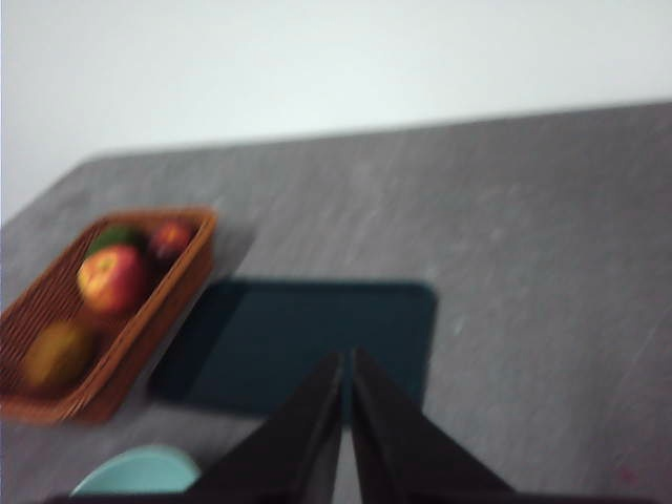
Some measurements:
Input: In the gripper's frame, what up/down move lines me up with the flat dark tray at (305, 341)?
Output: Down 179 millimeters
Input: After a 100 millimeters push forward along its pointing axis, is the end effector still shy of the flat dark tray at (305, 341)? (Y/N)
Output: Y
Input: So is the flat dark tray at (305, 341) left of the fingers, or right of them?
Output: Left
